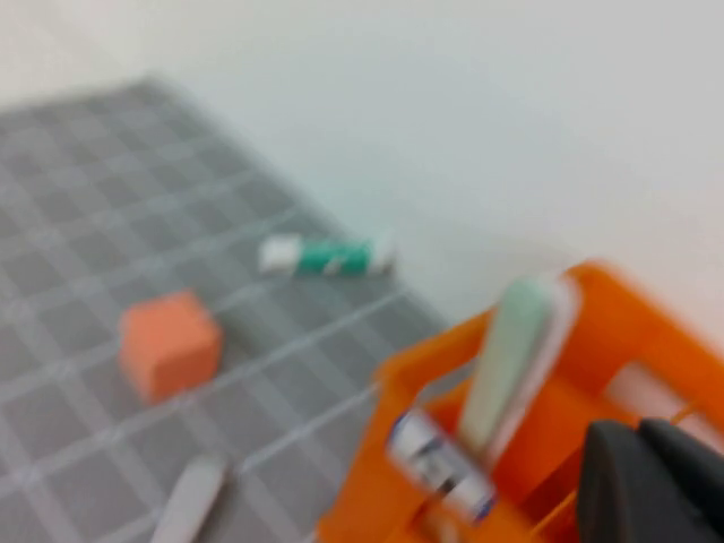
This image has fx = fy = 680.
est. distance point (606, 243) to point (57, 329) (cm)	30
real distance point (353, 395) to point (315, 169) (cm)	17
point (606, 243) observed depth (cm)	35
point (57, 329) depth from viewpoint (cm)	39
farther one between point (315, 169) and point (411, 34)	point (315, 169)
depth at point (188, 421) (cm)	37
